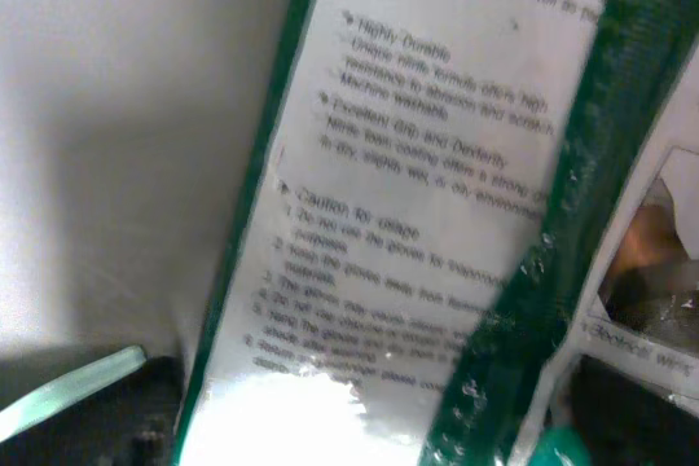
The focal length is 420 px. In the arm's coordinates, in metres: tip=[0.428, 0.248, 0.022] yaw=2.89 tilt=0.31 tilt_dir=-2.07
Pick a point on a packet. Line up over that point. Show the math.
Packet: pixel (394, 196)
Where the gripper would land: (369, 382)
Error right in the picture ~ 0.004 m
Error up in the picture ~ 0.042 m
Picture right, in the arm's axes = (cos(yaw), sin(yaw)) = (cos(2.89), sin(2.89)) = (-0.969, 0.249)
Picture up, in the arm's axes = (-sin(yaw), cos(yaw)) = (-0.249, -0.969)
Move = error right * picture right + error up * picture up = 0.004 * (-0.969, 0.249) + 0.042 * (-0.249, -0.969) = (-0.014, -0.040) m
Target = tip + move = (0.428, 0.248) + (-0.014, -0.040) = (0.414, 0.208) m
Length of the move = sqrt((-0.014)**2 + (-0.040)**2) = 0.042 m
Lined up before the move (within 0.02 m)? 0.042 >= 0.02, so no
